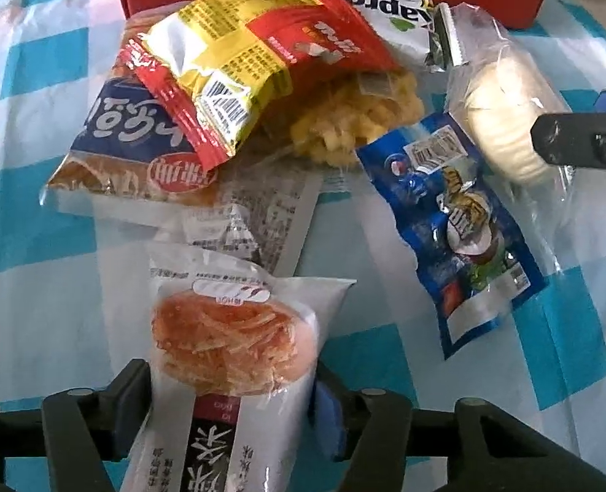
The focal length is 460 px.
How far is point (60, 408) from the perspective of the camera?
8.7cm

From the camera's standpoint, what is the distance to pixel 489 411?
0.305ft

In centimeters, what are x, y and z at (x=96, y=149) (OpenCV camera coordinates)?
(-8.4, -4.1, 17.4)

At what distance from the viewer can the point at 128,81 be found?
0.181m

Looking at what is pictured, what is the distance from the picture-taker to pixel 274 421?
0.412ft

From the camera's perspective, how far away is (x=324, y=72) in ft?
0.581

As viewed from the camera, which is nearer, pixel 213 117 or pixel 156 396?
pixel 156 396

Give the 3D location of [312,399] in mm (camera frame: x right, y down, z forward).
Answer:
(4, 44, 129)

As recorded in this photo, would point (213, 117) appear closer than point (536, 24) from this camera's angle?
Yes

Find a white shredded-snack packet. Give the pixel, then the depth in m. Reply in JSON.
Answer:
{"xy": [229, 343], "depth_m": 0.130}

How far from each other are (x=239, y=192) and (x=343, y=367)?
0.253 ft

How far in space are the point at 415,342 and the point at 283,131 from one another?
0.100 meters

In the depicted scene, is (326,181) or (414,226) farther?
(326,181)

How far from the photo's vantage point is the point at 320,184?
199 mm

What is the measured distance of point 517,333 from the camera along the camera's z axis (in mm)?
185

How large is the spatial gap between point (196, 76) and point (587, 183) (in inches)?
8.51

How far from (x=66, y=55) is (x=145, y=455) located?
23.2 cm

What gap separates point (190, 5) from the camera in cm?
17.5
